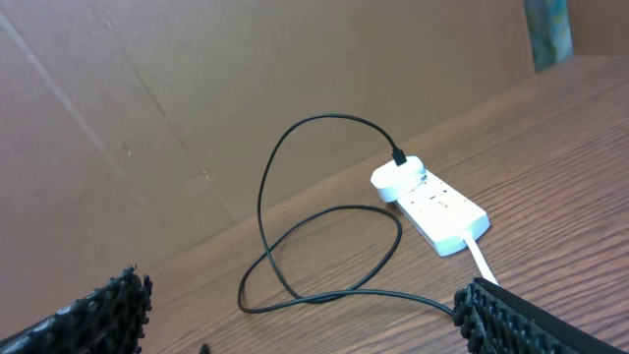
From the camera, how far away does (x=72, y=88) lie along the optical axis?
55.3 centimetres

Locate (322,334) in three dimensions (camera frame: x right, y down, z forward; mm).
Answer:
(11, 160, 320)

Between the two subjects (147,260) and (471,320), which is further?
(147,260)

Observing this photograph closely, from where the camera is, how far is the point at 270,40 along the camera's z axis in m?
0.558

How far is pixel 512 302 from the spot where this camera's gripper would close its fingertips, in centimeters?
5.2

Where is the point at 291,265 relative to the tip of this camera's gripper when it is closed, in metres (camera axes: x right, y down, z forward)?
(-0.028, 0.090, 0.352)

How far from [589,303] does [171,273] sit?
60.4 centimetres

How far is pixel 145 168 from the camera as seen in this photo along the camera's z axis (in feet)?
2.000

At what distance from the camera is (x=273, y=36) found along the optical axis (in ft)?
1.824

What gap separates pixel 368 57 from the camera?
1.907 feet

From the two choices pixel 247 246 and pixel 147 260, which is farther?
pixel 147 260

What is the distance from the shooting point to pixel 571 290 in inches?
9.66

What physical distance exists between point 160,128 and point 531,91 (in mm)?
664

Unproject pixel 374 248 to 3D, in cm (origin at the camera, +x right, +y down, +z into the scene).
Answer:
(7.8, 9.0, 39.6)

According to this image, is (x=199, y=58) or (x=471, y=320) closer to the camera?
(x=471, y=320)

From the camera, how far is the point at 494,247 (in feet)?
1.025

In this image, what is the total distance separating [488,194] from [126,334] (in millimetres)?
398

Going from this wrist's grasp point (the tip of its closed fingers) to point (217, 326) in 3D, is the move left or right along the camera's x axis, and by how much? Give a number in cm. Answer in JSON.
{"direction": "left", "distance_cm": 12.0}

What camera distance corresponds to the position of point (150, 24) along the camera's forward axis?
0.533 meters

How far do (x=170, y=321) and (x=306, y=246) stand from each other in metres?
0.228

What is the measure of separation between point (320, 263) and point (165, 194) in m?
0.374

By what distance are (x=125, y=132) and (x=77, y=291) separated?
0.377m

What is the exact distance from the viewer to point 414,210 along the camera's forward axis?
38.2cm

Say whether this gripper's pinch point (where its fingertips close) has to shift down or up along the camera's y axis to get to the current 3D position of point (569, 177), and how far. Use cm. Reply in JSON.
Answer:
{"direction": "up", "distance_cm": 3.3}

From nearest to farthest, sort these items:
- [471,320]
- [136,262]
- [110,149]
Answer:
[471,320]
[110,149]
[136,262]

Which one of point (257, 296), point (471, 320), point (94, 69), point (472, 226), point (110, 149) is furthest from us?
point (110, 149)

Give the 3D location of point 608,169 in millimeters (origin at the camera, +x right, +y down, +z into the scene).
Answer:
(308, -6, 327)
